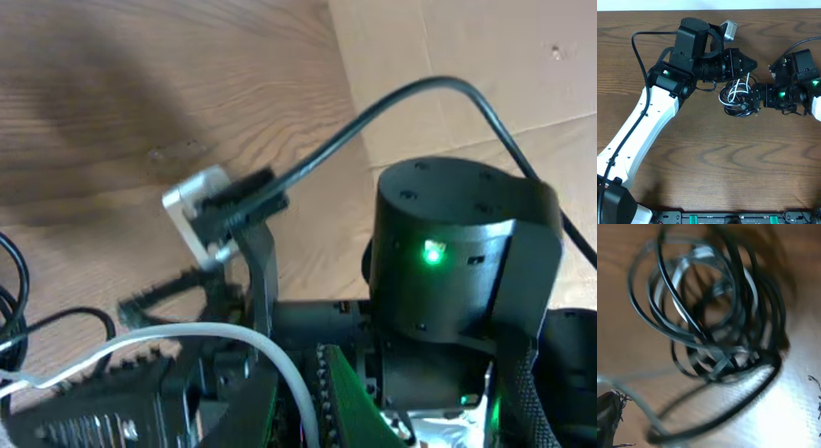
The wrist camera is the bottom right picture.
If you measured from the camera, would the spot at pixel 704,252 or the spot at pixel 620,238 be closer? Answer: That would be the spot at pixel 704,252.
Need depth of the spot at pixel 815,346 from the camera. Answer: Estimated at 16.8 cm.
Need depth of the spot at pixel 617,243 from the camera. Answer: Somewhere near 27.3 cm.
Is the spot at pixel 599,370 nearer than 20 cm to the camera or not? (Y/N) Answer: N
